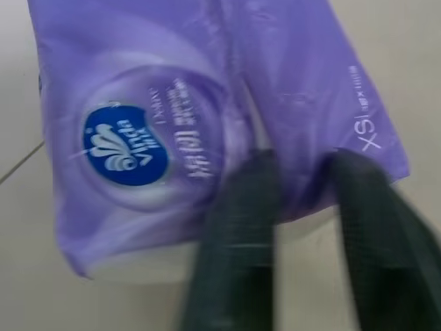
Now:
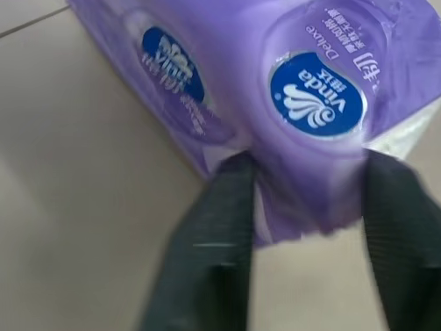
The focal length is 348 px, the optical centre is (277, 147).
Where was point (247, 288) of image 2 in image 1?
on the gripper
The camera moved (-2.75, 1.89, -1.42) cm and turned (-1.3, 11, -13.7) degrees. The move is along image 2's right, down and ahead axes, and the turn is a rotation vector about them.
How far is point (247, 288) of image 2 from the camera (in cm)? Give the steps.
In image 1: it moves with the camera, so can't triangulate
Estimated depth ≈ 7.0 cm
